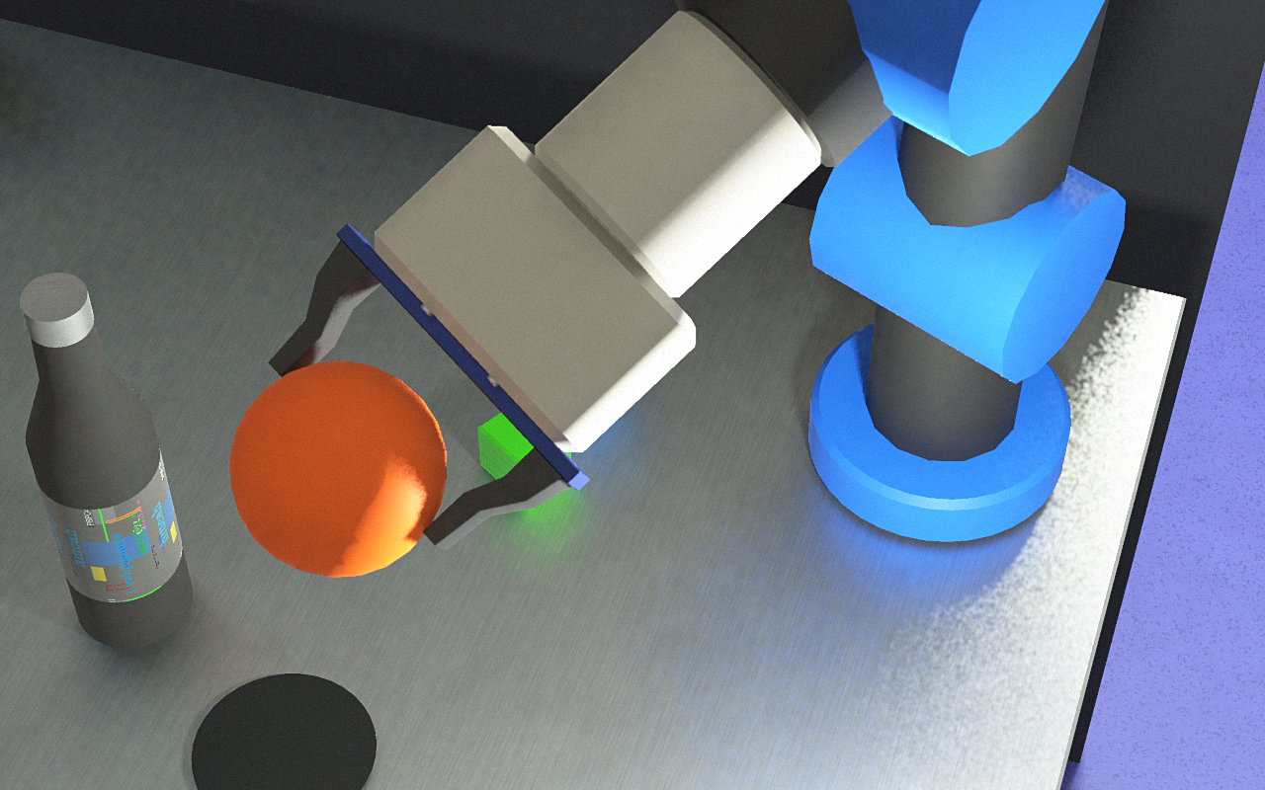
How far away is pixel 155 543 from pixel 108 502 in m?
0.049

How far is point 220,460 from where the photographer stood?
51.74 inches

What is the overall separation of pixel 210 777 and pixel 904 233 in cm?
42.8

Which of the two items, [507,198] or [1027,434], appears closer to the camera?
[507,198]

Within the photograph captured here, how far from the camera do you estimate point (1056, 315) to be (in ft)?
3.887

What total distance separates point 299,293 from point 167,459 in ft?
0.451

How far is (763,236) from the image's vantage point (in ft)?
4.674

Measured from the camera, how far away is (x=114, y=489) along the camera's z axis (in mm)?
1140

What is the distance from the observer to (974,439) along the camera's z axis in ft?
4.129

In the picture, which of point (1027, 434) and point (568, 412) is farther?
point (1027, 434)

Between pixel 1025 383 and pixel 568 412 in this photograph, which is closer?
pixel 568 412

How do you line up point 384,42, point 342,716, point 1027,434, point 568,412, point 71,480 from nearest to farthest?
1. point 568,412
2. point 71,480
3. point 342,716
4. point 1027,434
5. point 384,42

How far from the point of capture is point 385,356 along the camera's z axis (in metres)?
1.363

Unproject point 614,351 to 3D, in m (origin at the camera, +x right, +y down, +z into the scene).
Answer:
(-0.006, -0.015, 0.811)

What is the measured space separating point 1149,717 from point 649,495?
958 mm

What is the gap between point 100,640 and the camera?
4.052 ft

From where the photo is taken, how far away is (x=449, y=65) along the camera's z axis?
1710 mm

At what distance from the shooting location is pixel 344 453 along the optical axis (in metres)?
0.798

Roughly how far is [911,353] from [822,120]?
42.0 cm

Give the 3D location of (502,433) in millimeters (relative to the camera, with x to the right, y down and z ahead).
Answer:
(-69, 20, 1281)

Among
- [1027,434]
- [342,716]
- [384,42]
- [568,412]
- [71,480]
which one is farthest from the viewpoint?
[384,42]

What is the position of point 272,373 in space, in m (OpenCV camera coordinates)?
(-0.202, -0.012, 1.355)

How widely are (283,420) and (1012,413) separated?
560mm
